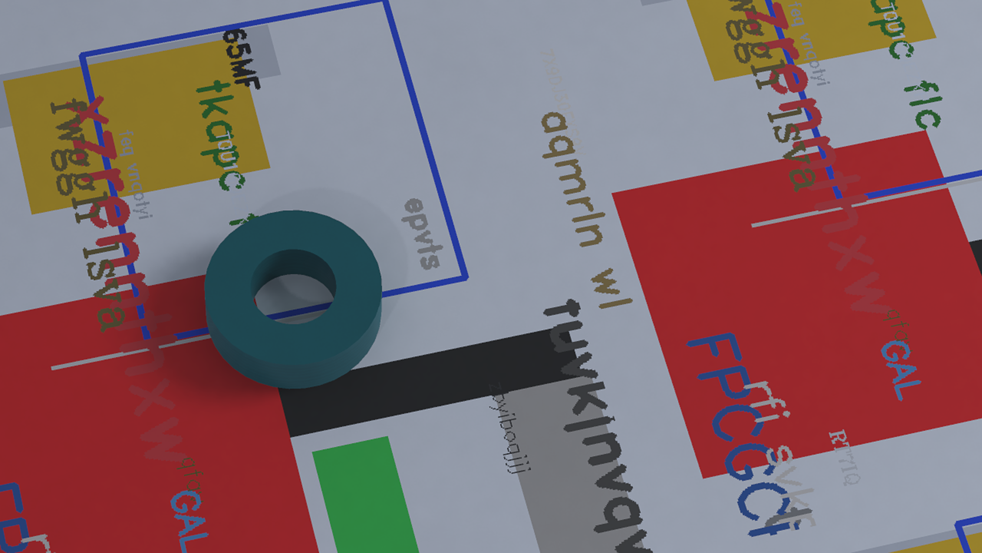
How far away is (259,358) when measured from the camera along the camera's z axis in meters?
1.14

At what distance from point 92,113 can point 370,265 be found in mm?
135

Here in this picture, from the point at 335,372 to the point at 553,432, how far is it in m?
0.08

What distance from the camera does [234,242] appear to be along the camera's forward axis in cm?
116.0

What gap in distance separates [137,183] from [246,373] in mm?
94

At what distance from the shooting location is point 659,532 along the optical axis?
113.0cm

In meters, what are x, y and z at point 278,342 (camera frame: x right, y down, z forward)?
(-0.078, 0.024, 1.140)

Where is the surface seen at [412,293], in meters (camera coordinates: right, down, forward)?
(-0.030, 0.007, 1.174)

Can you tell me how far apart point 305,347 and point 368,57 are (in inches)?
5.64

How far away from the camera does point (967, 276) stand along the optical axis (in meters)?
1.19

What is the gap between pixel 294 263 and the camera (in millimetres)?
1168

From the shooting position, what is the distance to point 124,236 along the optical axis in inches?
46.48

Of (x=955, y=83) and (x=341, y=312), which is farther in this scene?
(x=955, y=83)

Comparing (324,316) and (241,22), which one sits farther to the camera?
(241,22)

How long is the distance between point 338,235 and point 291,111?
0.237 feet

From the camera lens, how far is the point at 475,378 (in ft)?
3.80

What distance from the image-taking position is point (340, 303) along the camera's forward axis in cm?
114.9

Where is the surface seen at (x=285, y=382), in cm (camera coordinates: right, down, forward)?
(-7.6, 3.9, 114.7)

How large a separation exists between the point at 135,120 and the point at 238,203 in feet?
0.18

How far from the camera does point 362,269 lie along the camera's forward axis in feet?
3.79
